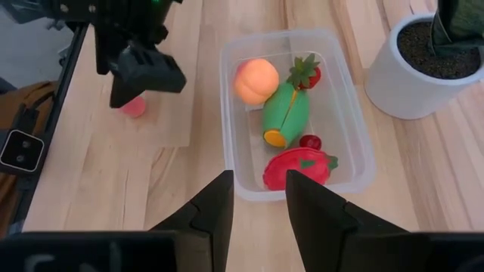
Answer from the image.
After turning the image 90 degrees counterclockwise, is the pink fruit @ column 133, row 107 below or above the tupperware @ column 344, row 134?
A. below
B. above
A
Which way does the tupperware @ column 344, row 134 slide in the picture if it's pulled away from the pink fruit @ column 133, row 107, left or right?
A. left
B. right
B
